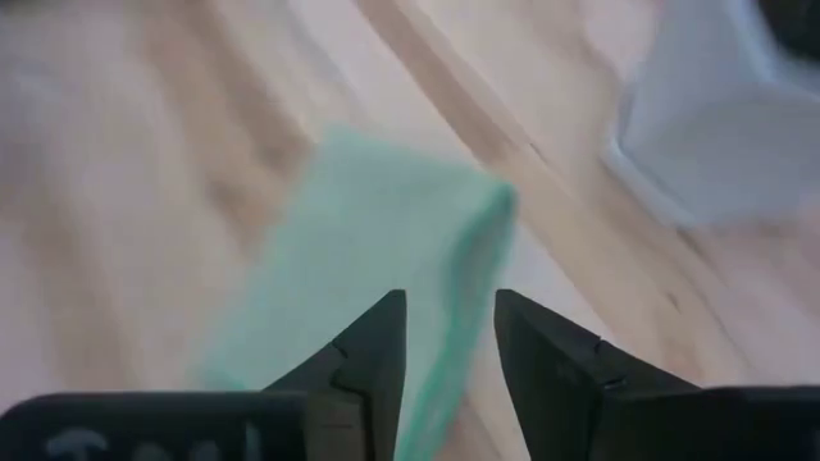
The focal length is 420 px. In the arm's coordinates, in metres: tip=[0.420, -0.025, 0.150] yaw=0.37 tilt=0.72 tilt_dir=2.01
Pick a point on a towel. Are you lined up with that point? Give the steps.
Towel: at (370, 243)
Where the gripper would land if lowered vertically: (443, 352)
Offset right in the picture ≈ -0.047 m
Offset up in the picture ≈ 0.071 m
Picture right, in the arm's axes = (cos(yaw), sin(yaw)) = (cos(0.37), sin(0.37)) = (0.932, 0.362)
Picture up, in the arm's axes = (-sin(yaw), cos(yaw)) = (-0.362, 0.932)
Move = offset right × picture right + offset up × picture up = -0.047 × (0.932, 0.362) + 0.071 × (-0.362, 0.932) = (-0.070, 0.049) m
Target = tip + move = (0.420, -0.025) + (-0.070, 0.049) = (0.350, 0.024) m
Distance to move = √((-0.070)² + 0.049²) = 0.085 m
Lined up (within 0.02 m)? 0.085 ≥ 0.02, so no
